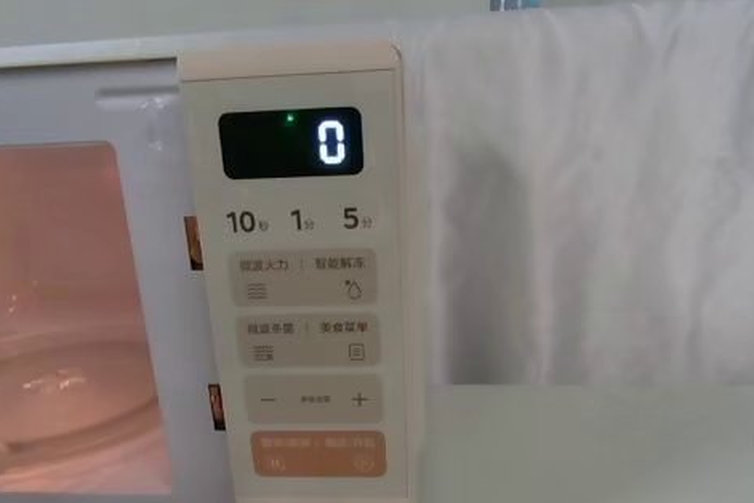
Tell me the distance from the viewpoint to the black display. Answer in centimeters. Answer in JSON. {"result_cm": 23.1}
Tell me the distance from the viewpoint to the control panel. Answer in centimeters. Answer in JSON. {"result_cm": 25.0}
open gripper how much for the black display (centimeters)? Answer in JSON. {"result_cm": 2.4}
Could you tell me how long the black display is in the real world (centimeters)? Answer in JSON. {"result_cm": 5.2}
